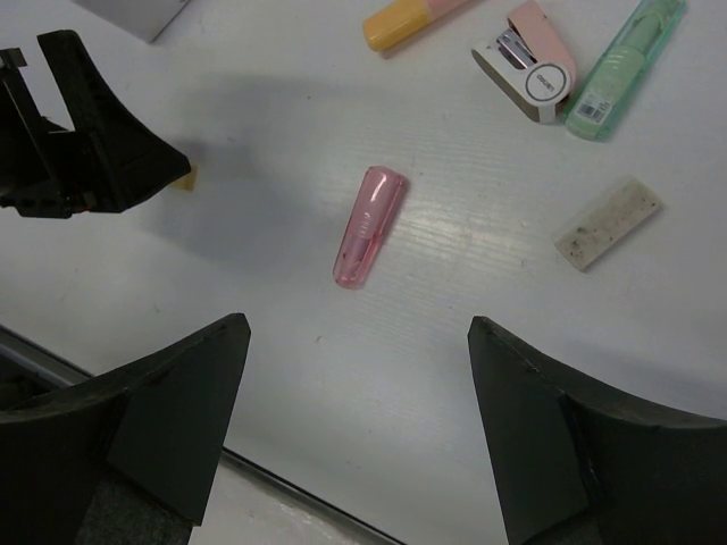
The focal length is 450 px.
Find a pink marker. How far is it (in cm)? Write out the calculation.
Position in the image: (369, 228)
Opposite edges: (341, 286), (391, 169)
Span in pixels = sqrt((391 - 341)^2 + (286 - 169)^2) = 127 px
Actual span: about 8.5 cm
Depth = focal length * actual span / span in pixels = 450 * 8.5 / 127 = 30.1 cm
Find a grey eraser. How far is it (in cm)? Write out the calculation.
Position in the image: (608, 221)
Opposite edges: (595, 208), (620, 239)
Span in pixels = sqrt((620 - 595)^2 + (239 - 208)^2) = 40 px
Actual span: about 2.1 cm
Depth = focal length * actual span / span in pixels = 450 * 2.1 / 40 = 23.6 cm
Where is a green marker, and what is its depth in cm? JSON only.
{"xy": [627, 64], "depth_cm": 23.7}
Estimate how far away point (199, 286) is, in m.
0.369
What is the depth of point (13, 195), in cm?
27.3
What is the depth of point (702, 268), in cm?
23.0
